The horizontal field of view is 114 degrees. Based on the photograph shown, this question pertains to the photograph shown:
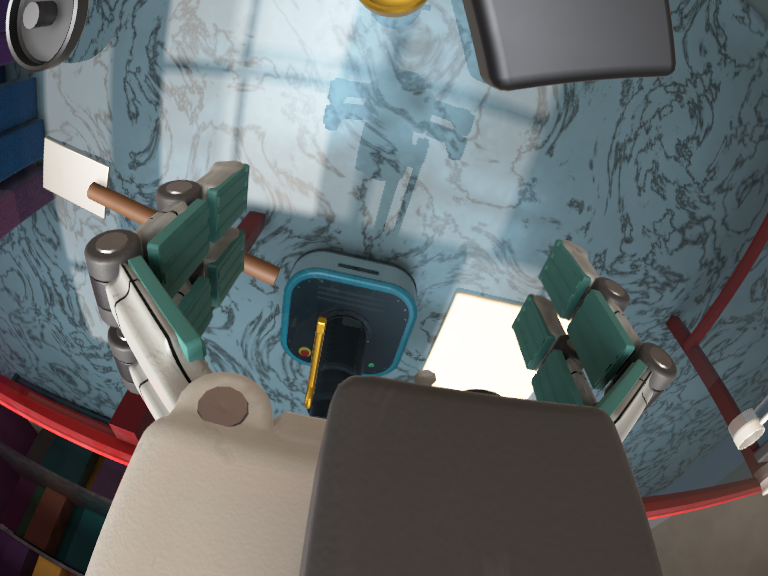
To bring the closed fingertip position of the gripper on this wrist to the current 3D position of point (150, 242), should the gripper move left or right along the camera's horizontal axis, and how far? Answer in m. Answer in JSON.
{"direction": "left", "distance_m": 0.060}

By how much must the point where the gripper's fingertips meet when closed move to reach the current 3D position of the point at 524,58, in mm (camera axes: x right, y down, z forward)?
(71, -110, 24)

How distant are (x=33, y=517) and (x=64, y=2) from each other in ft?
11.755

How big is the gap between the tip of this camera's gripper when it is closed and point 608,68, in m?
0.169

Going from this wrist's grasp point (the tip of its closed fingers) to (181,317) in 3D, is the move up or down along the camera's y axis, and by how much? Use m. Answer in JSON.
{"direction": "down", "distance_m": 0.020}

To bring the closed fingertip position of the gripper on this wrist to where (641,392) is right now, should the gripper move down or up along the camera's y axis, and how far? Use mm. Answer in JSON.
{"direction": "down", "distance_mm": 41}

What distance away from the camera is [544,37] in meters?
0.164

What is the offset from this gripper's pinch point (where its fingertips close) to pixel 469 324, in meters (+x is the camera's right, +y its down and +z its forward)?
(0.071, 0.046, 0.183)

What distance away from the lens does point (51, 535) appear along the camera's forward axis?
1707 millimetres

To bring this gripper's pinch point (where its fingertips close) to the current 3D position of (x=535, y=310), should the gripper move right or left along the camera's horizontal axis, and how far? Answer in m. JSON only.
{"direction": "right", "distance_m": 0.058}

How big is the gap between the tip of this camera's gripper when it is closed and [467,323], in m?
0.201

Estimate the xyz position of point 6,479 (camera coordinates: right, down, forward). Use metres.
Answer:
(-3.862, 1.959, 2.198)

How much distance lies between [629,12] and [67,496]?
373.3 cm

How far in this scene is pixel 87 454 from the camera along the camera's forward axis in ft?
7.859

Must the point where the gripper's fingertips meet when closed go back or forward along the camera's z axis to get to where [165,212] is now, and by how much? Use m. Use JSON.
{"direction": "back", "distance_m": 0.057}

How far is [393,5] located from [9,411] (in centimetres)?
454.9

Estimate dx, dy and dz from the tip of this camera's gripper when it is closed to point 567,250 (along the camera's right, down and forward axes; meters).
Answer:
(0.065, 0.000, -0.015)

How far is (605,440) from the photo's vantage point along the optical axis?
3.3 centimetres

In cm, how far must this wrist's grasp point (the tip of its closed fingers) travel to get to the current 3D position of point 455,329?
20.3

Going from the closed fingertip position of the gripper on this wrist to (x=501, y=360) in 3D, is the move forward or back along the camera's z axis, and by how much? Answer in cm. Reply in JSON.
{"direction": "forward", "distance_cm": 20.9}
